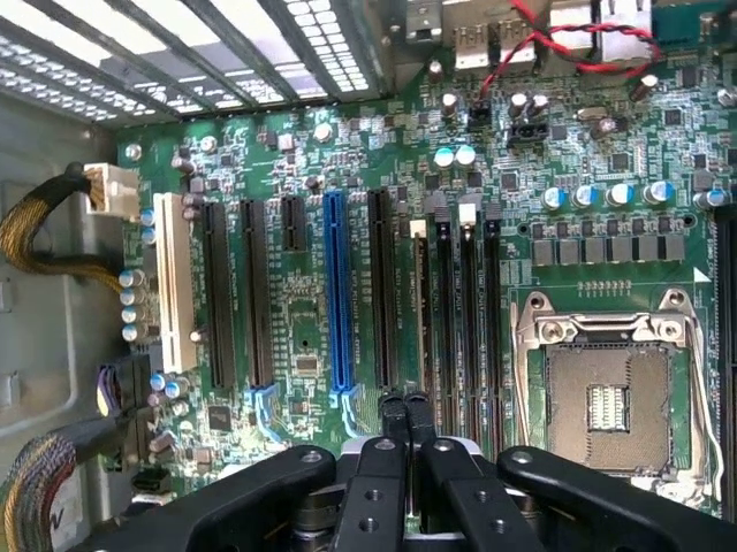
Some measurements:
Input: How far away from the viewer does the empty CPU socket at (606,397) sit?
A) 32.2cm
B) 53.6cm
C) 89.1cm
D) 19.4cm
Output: D) 19.4cm
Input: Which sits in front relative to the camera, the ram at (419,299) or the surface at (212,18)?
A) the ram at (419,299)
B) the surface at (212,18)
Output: B) the surface at (212,18)
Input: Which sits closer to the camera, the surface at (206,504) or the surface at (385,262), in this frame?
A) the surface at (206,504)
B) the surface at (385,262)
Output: A) the surface at (206,504)
